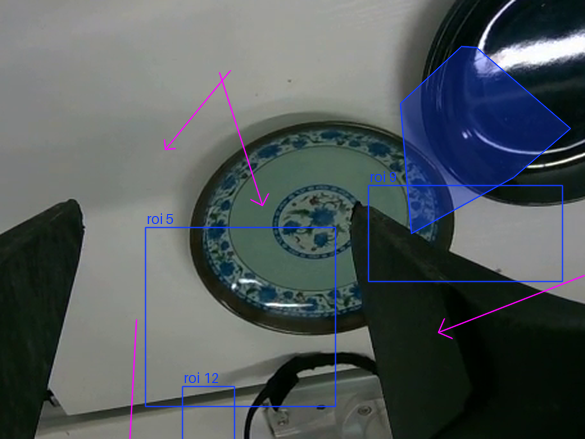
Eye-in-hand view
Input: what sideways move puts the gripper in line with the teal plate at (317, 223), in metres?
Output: 0.055m right.
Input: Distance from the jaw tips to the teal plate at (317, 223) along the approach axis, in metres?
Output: 0.079m.
